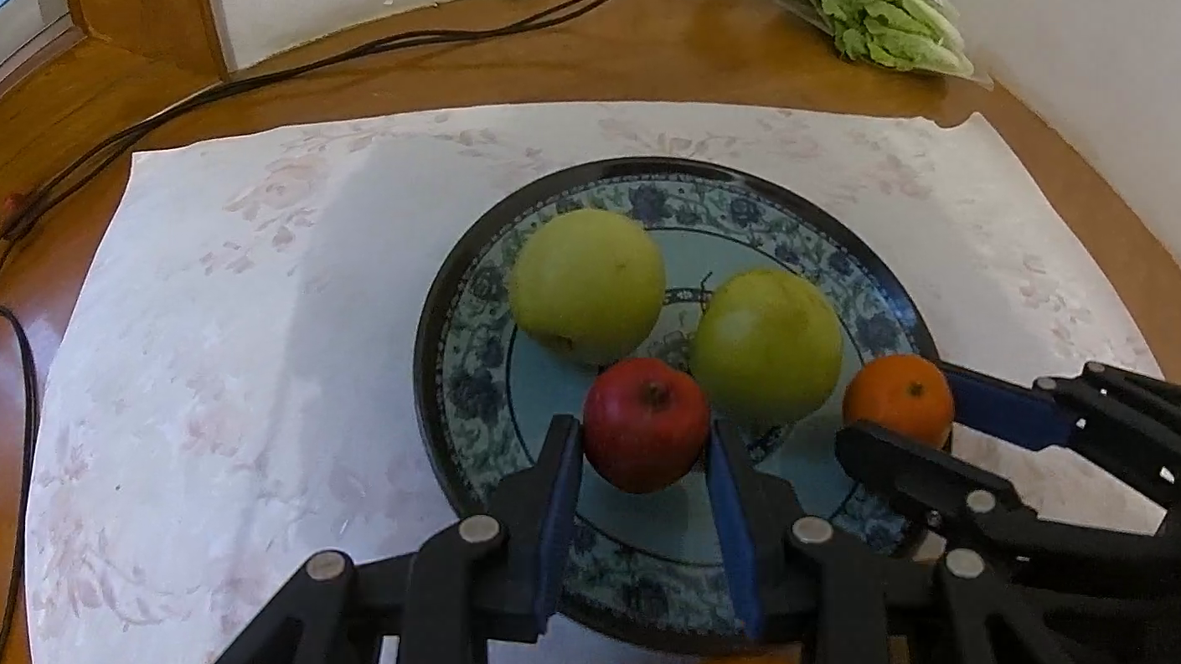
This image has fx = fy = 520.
Is the small red apple at <648, 417> more than 0.54 inches in width? (Y/N)
Y
Compute the depth of the orange at <904, 394> in camera coordinates. [inches]
roughly 5 inches
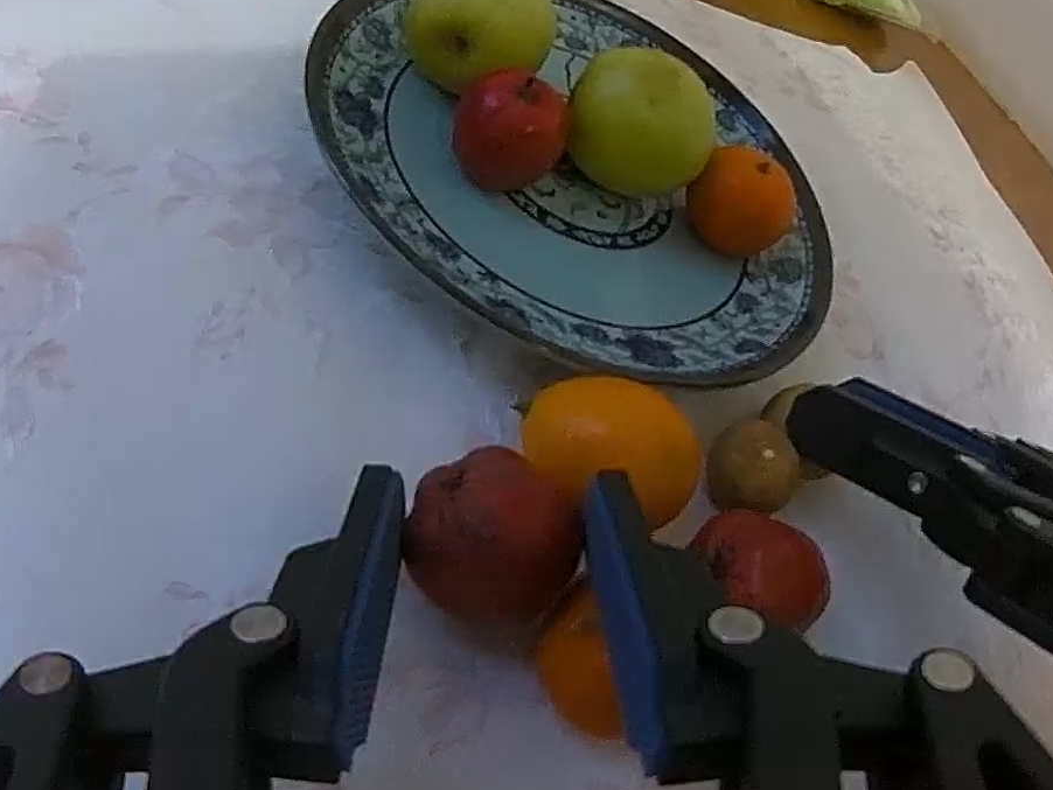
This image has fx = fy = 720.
Is the dark red apple at <488, 542> more than 0.6 inches in width? (Y/N)
Y
Compute the depth of the orange at <585, 426> in camera coordinates. [inches]
roughly 5 inches
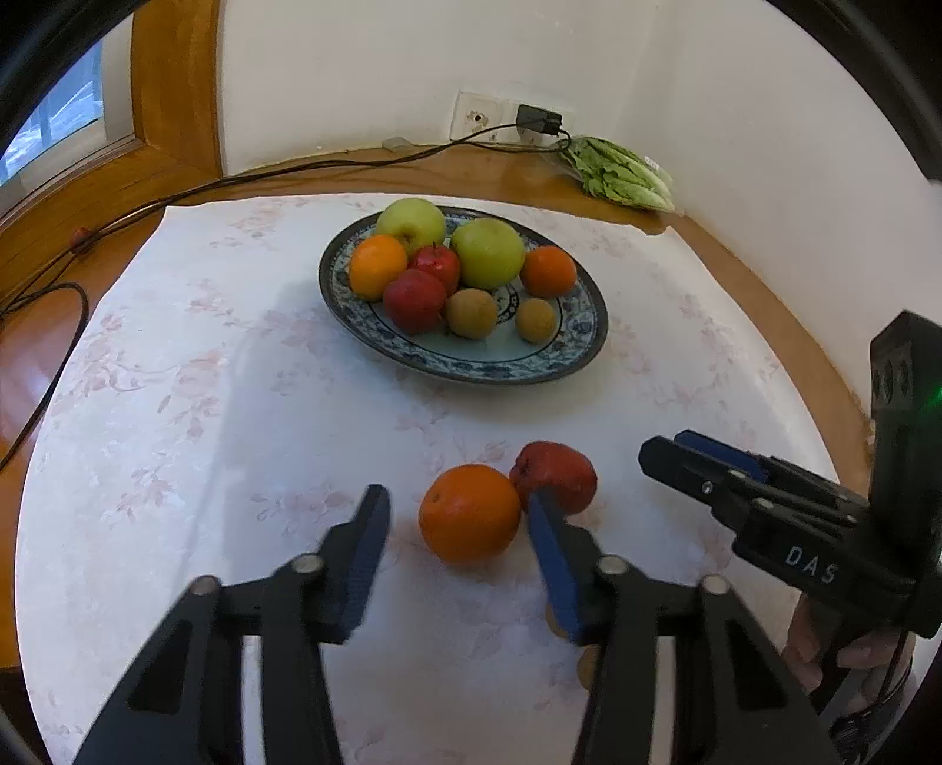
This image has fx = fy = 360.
Compute the depth of the red apple at <433, 259> in camera coordinates. [inches]
roughly 7 inches
